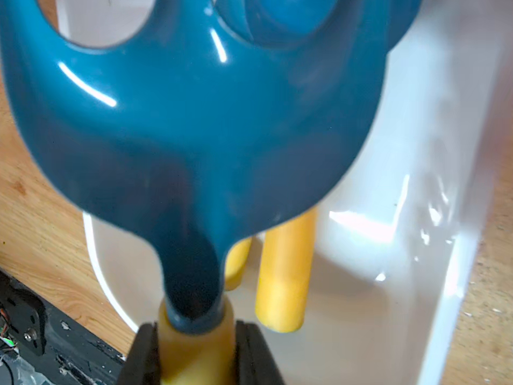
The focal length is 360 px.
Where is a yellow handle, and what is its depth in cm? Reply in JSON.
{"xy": [285, 265], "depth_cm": 17.3}
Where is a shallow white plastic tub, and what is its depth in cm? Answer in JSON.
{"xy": [361, 364], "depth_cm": 16.4}
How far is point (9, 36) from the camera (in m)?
0.070
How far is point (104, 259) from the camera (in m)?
0.203
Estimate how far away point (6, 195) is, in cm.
35.6
